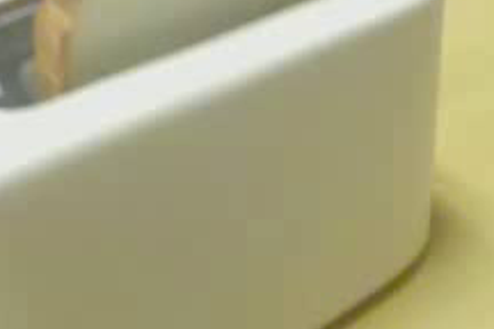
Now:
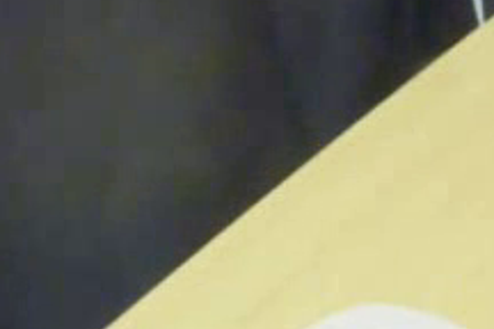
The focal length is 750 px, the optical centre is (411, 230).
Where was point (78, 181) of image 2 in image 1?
out of view
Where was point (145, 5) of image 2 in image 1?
out of view
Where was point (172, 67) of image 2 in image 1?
out of view
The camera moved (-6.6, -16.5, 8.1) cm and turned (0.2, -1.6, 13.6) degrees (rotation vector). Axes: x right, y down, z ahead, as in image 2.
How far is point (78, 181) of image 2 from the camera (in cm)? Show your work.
Same point in image 1: out of view, so can't triangulate
Depth by eye ~ 55.8 cm
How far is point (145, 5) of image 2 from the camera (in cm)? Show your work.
Same point in image 1: out of view, so can't triangulate
Depth by eye ~ 53.2 cm
